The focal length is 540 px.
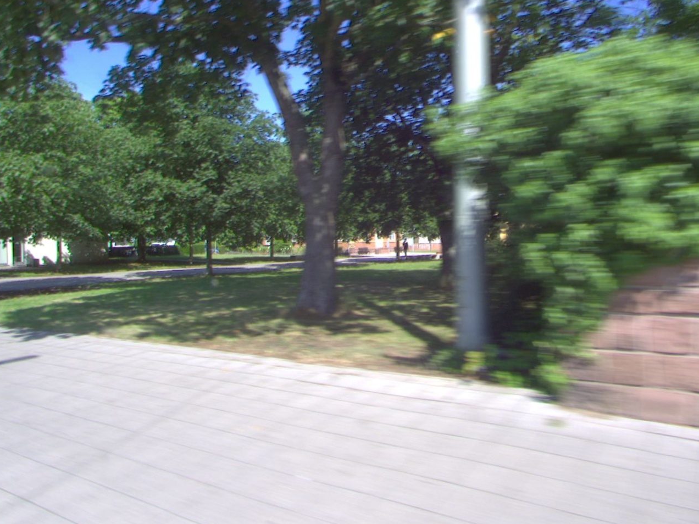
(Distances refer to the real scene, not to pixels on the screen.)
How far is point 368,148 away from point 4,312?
401 inches

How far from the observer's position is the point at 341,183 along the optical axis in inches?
612

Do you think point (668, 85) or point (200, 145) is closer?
point (668, 85)

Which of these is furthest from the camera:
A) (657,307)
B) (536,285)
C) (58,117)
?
(58,117)

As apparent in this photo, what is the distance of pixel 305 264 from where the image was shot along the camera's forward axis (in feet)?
31.5

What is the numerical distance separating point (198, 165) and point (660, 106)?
22307 mm

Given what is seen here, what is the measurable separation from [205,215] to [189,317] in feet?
54.8

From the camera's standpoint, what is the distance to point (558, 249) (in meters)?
3.84

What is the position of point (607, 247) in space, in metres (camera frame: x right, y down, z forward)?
(1.76, -0.09, 3.58)

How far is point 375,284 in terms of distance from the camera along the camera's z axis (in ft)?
56.2

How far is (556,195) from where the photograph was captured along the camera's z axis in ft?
11.6

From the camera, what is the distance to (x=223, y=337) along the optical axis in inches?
308

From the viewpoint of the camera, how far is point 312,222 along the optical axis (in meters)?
9.74

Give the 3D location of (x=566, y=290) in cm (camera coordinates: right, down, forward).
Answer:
(159, 21, 387)

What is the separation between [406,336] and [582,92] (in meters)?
4.54

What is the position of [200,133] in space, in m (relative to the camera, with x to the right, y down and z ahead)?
(-5.78, -4.83, 21.40)

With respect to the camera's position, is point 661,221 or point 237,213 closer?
point 661,221

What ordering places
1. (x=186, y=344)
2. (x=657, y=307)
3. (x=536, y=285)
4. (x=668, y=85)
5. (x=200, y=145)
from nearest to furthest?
(x=668, y=85), (x=657, y=307), (x=536, y=285), (x=186, y=344), (x=200, y=145)

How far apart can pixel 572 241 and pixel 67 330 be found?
322 inches

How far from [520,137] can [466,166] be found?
67cm

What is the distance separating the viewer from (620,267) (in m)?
3.65

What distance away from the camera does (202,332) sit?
8.40m

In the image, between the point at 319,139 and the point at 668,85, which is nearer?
the point at 668,85
